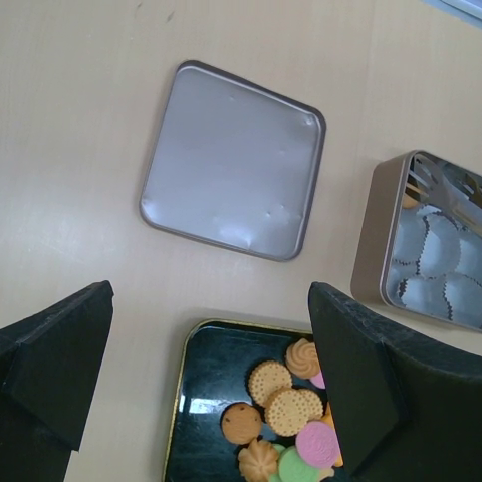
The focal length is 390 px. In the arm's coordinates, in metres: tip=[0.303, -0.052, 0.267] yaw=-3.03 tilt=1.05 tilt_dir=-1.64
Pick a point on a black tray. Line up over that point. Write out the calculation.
Black tray: at (221, 351)
Going straight down, the gripper lands at: (141, 294)
Gap right in the image: about 0.084 m
Gap up in the image: about -0.059 m
Image right, in the arm's axes = (cos(yaw), sin(yaw)) = (cos(-3.03), sin(-3.03)) = (-0.994, -0.111)
Image up, in the arm's axes = (-sin(yaw), cos(yaw)) = (0.111, -0.994)
Move = gap right * image right + gap up * image up = 0.084 * (-0.994, -0.111) + (-0.059) * (0.111, -0.994) = (-0.090, 0.049) m
Target = tip + move = (0.303, -0.052) + (-0.090, 0.049) = (0.213, -0.003) m
Distance to move = sqrt((-0.090)^2 + 0.049^2) = 0.102 m
Already lined up (within 0.02 m)? 0.102 >= 0.02, so no
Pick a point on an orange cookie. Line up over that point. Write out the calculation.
Orange cookie: at (241, 424)
Going straight down, the gripper lands at: (141, 294)
Gap right in the image: about 0.103 m
Gap up in the image: about -0.132 m
Image right, in the arm's axes = (cos(yaw), sin(yaw)) = (cos(-3.03), sin(-3.03)) = (-0.994, -0.111)
Image up, in the arm's axes = (-sin(yaw), cos(yaw)) = (0.111, -0.994)
Move = gap right * image right + gap up * image up = 0.103 * (-0.994, -0.111) + (-0.132) * (0.111, -0.994) = (-0.117, 0.120) m
Target = tip + move = (0.303, -0.052) + (-0.117, 0.120) = (0.186, 0.068) m
Distance to move = sqrt((-0.117)^2 + 0.120^2) = 0.168 m
Already lined up (within 0.02 m)? 0.168 >= 0.02, so no
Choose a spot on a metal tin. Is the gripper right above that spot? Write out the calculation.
Metal tin: at (230, 183)
Going straight down, the gripper lands at: (141, 294)
Gap right in the image: about 0.093 m
Gap up in the image: about 0.121 m
Image right, in the arm's axes = (cos(yaw), sin(yaw)) = (cos(-3.03), sin(-3.03)) = (-0.994, -0.111)
Image up, in the arm's axes = (-sin(yaw), cos(yaw)) = (0.111, -0.994)
Move = gap right * image right + gap up * image up = 0.093 * (-0.994, -0.111) + 0.121 * (0.111, -0.994) = (-0.079, -0.131) m
Target = tip + move = (0.303, -0.052) + (-0.079, -0.131) = (0.224, -0.183) m
Distance to move = sqrt((-0.079)^2 + (-0.131)^2) = 0.153 m
Lined up (within 0.02 m)? 0.153 >= 0.02, so no
